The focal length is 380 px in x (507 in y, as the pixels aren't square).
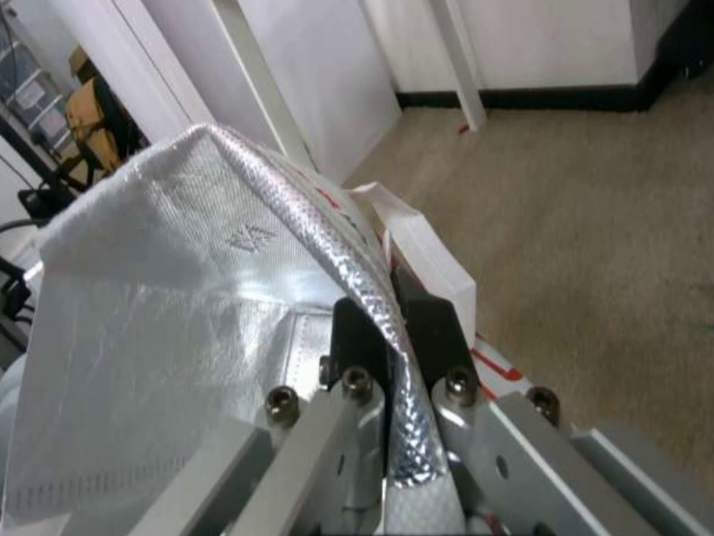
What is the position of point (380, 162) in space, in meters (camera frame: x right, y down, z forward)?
(0.090, -0.292, 1.417)

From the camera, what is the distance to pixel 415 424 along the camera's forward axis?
9.3 cm

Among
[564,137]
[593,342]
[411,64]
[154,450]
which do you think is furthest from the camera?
[411,64]

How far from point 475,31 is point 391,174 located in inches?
16.24

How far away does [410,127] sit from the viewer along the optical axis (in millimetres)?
1425

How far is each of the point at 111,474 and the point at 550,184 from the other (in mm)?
903

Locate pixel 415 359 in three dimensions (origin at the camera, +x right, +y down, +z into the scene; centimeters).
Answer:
(1.6, 1.8, 10.2)

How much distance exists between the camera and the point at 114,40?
1044mm

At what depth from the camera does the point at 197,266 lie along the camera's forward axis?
7.55 inches

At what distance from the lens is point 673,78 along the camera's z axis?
0.829 meters

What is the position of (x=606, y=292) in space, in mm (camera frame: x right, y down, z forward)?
(426, 31, 644)

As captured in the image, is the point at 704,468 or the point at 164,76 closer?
the point at 704,468

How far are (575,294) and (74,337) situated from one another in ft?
2.361

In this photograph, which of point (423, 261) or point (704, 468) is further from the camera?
point (704, 468)

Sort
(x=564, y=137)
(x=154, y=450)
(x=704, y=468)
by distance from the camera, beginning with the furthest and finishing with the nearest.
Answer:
(x=564, y=137)
(x=704, y=468)
(x=154, y=450)

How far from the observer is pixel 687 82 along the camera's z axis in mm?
804

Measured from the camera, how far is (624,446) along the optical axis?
74mm

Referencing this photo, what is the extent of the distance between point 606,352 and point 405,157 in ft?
2.844

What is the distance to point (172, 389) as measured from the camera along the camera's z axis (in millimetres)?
202

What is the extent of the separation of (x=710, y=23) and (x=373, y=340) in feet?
3.368

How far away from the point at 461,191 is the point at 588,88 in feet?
1.117

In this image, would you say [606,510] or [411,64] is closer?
[606,510]

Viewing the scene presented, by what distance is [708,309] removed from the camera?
54.5 cm
